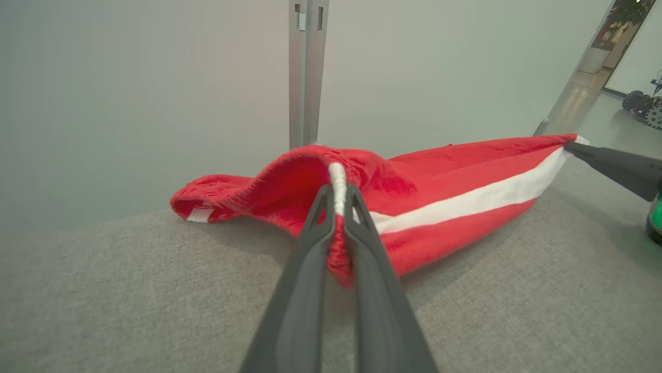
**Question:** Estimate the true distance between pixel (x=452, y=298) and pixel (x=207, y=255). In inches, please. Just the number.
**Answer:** 5.3

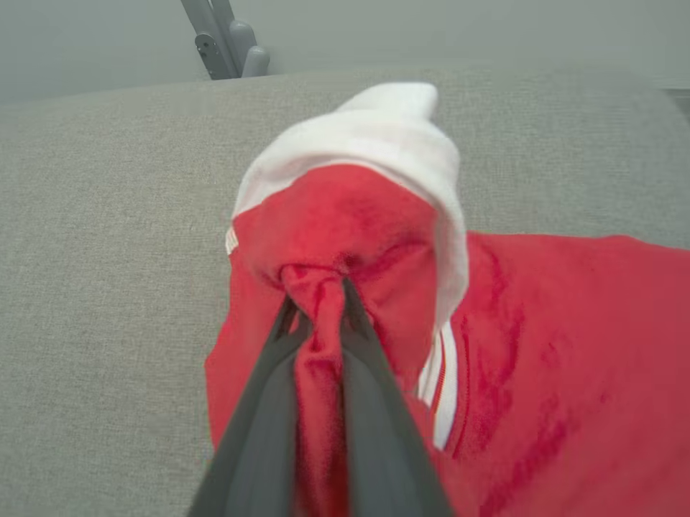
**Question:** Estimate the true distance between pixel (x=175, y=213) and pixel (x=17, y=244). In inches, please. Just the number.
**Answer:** 5.9

